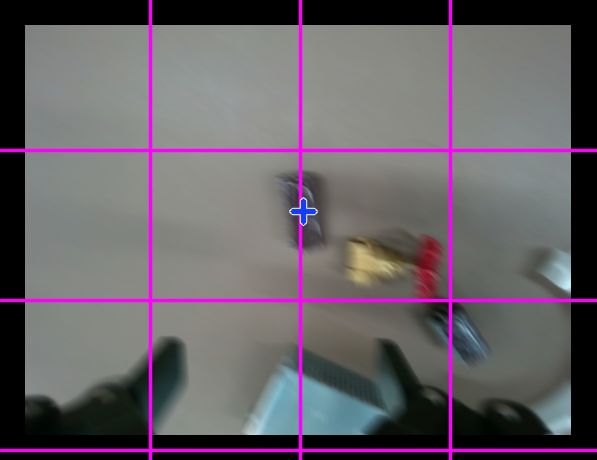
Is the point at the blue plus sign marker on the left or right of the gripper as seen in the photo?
right

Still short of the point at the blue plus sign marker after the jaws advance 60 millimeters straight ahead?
Yes.

